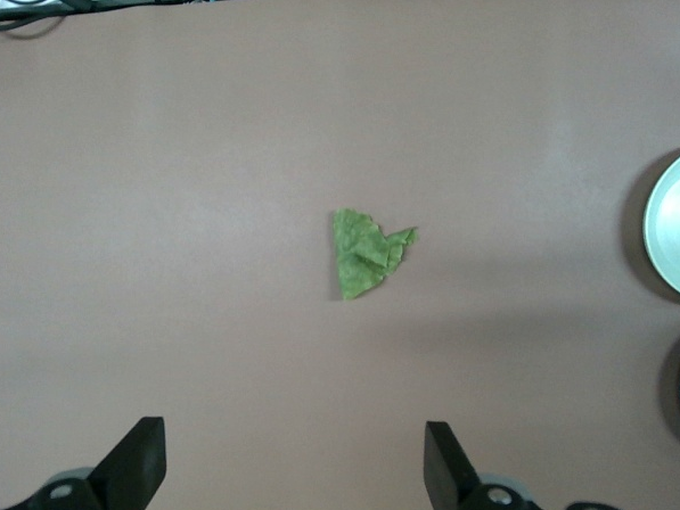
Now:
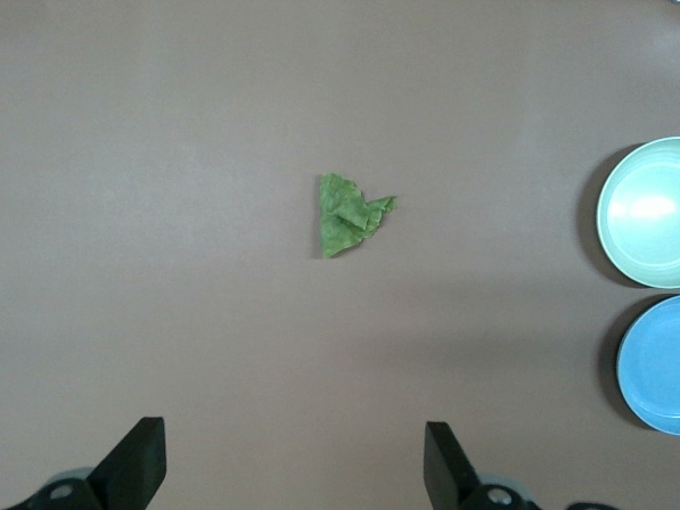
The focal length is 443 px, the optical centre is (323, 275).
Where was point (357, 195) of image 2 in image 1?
[374, 229]
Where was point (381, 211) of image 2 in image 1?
[401, 245]
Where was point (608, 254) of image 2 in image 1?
[660, 271]
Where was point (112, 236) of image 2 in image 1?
[120, 292]
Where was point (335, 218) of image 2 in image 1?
[353, 256]
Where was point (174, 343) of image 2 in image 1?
[193, 399]
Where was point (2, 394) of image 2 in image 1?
[22, 462]
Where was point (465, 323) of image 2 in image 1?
[503, 359]
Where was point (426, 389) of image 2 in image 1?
[466, 433]
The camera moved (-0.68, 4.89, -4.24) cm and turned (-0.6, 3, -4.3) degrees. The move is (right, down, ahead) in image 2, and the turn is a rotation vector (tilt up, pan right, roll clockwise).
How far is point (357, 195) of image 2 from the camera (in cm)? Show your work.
Same point in image 1: (374, 229)
Lens distortion: small
With the camera's turn undone = (374, 229) rotated by (0.6, -3, 4.3) degrees = (354, 228)
Disparity in y = 228 - 195 = 33 px
Pixels from centre = 228 - 275 = -47 px
Depth = (focal length × move down - pixels from centre × move ahead) / disparity = (443 × 4.89 - (-47) × (-4.24)) / 33 = (2166.27 - 199.28) / 33 = 1966.99 / 33 = 59.6 cm
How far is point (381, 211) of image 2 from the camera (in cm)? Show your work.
Same point in image 1: (401, 245)
Lens distortion: small
With the camera's turn undone = (401, 245) rotated by (0.6, -3, 4.3) degrees = (380, 246)
Disparity in y = 246 - 211 = 35 px
Pixels from centre = 246 - 275 = -29 px
Depth = (focal length × move down - pixels from centre × move ahead) / disparity = (443 × 4.89 - (-29) × (-4.24)) / 35 = (2166.27 - 122.96) / 35 = 2043.31 / 35 = 58.4 cm
